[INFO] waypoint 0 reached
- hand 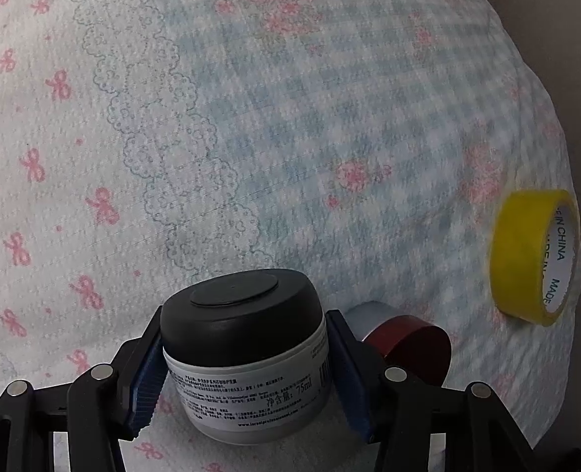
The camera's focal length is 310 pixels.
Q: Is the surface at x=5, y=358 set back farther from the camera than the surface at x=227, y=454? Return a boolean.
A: false
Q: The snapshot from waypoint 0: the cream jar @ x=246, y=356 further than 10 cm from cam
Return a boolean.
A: false
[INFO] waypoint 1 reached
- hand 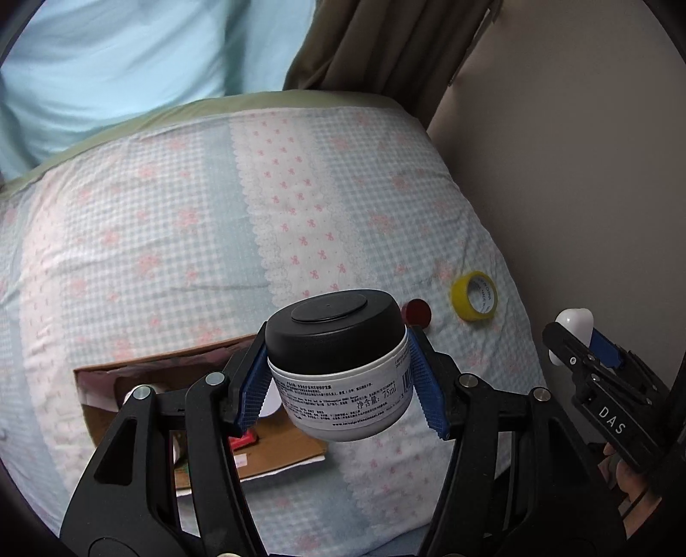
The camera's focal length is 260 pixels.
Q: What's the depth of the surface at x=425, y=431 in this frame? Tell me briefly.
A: The depth is 37.3 cm.
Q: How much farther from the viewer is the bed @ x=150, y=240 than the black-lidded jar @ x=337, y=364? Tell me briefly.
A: Something like 29.4 cm.
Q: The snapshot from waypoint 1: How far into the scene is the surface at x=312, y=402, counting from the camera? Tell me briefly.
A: Looks like 7.7 cm.
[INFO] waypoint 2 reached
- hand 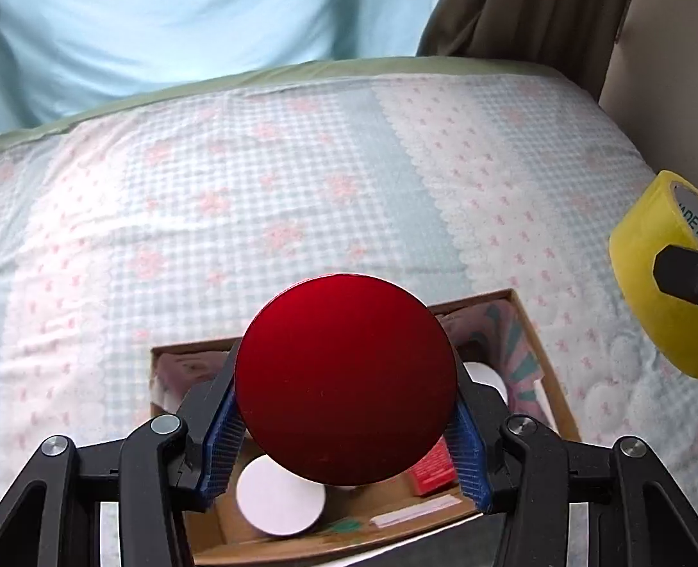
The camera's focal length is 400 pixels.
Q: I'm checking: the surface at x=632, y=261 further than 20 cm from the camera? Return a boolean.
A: false
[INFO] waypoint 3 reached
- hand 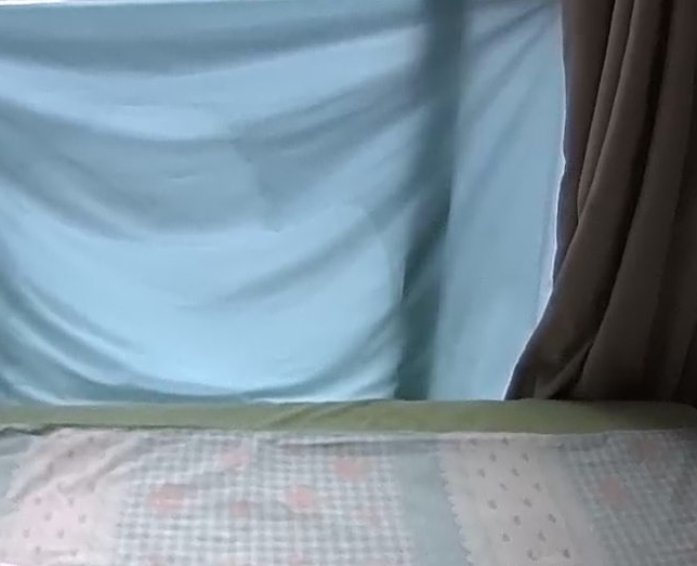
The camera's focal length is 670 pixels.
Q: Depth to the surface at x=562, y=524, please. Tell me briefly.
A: About 78.9 cm.
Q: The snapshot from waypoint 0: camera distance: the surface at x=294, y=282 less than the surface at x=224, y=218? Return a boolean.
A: true
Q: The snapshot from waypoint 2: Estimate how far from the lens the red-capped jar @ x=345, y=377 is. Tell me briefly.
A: It's roughly 8.7 cm from the lens.
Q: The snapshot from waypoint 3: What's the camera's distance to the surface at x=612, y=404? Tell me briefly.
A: Roughly 104.8 cm from the viewpoint.
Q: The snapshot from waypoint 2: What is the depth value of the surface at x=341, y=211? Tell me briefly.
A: 48.9 cm or so.
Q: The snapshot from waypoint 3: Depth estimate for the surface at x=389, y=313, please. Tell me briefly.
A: About 122.1 cm from the camera.
